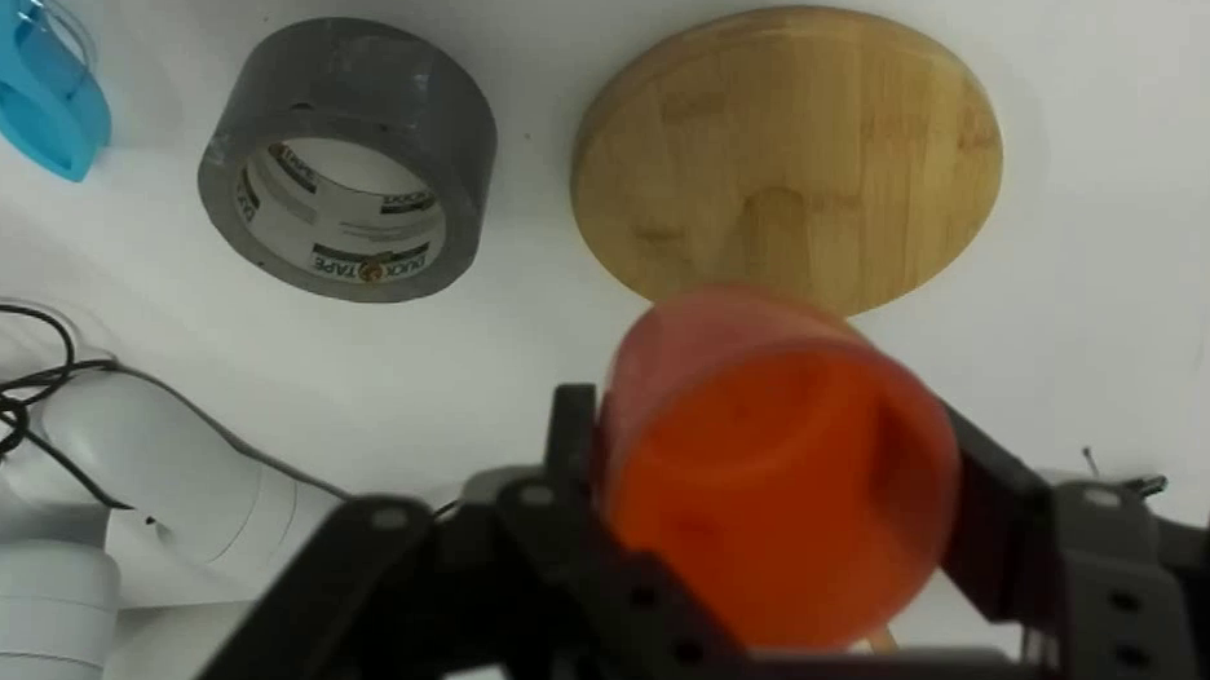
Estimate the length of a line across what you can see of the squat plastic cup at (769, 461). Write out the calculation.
True span ≈ 6.2 cm
Endpoints: (623, 340), (920, 587)
Span in the image = √((920 - 623)² + (587 - 340)²) = 386 px
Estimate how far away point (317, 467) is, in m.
0.607
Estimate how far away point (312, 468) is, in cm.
60.8
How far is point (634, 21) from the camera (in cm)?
32.2
